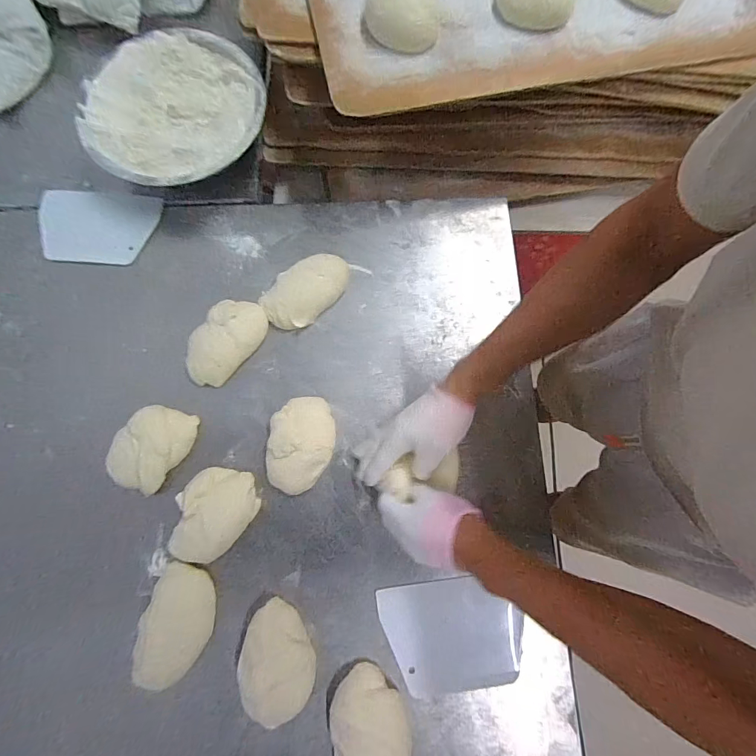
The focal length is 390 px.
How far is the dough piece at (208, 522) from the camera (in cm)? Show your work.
Edges: (209, 467), (209, 564)
Real size ≈ 12.6 cm
Size in pixels = 564 - 467 = 97 px
Distance from the camera = focal length · real size / size in pixels = 390 · 12.6 / 97 = 50.7 cm
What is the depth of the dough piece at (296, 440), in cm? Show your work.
Edges: (299, 397), (298, 495)
Real size ≈ 13.3 cm
Size in pixels = √((299 - 298)² + (495 - 397)²) = 98 px
Distance from the camera = focal length · real size / size in pixels = 390 · 13.3 / 98 = 52.9 cm
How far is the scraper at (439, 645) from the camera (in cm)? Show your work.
Edges: (377, 615), (522, 615)
Real size ≈ 18.4 cm
Size in pixels = 522 - 377 = 145 px
Distance from the camera = focal length · real size / size in pixels = 390 · 18.4 / 145 = 49.5 cm
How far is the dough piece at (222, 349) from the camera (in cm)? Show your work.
Edges: (258, 303), (188, 376)
Real size ≈ 14.5 cm
Size in pixels = √((258 - 188)² + (376 - 303)²) = 101 px
Distance from the camera = focal length · real size / size in pixels = 390 · 14.5 / 101 = 56.0 cm
